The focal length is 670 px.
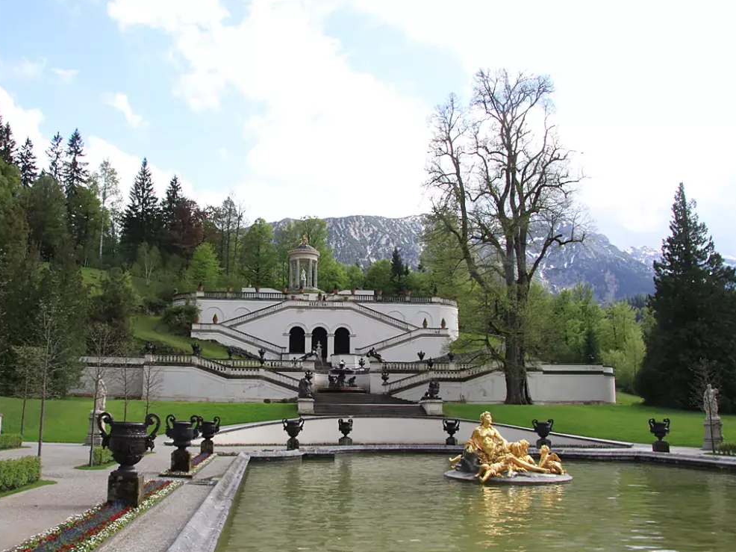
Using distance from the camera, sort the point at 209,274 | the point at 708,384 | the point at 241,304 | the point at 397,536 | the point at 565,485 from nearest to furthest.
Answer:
the point at 397,536 → the point at 565,485 → the point at 708,384 → the point at 241,304 → the point at 209,274

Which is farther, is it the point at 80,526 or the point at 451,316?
the point at 451,316

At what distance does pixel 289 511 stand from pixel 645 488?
8301 millimetres

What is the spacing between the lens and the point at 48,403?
29.9m

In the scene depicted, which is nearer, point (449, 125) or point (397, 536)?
point (397, 536)

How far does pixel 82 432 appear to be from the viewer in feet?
87.7

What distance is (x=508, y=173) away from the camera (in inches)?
1464

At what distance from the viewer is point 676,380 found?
134ft

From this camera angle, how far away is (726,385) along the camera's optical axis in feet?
130

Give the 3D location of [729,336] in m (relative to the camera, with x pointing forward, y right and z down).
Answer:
(41.16, 22.08, 3.69)

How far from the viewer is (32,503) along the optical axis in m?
10.5

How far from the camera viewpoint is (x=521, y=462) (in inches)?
644

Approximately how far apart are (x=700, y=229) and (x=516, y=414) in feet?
74.4

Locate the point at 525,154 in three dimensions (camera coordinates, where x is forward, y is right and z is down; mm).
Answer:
(37176, 8710, -6712)

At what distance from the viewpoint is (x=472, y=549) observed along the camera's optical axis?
896 centimetres

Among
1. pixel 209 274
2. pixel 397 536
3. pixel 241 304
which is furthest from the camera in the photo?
pixel 209 274

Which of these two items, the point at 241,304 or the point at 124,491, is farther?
the point at 241,304

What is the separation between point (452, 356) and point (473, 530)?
36412 mm

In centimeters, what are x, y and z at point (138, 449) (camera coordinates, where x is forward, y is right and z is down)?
(990, -337, 254)

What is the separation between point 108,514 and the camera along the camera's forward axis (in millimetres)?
8833

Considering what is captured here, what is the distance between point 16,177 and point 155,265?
16563mm

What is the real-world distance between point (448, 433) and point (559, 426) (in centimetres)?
554

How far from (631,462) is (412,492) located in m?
9.91
